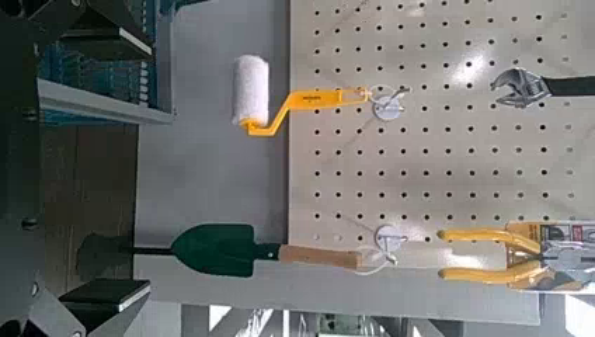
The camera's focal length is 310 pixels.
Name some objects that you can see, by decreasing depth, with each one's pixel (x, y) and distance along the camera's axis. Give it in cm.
1. white pegboard: [455, 157]; 39.8 cm
2. white paint roller: [251, 83]; 34.9 cm
3. green garden trowel: [219, 249]; 33.7 cm
4. blue wire basket: [134, 82]; 33.4 cm
5. yellow handled pliers: [529, 268]; 29.9 cm

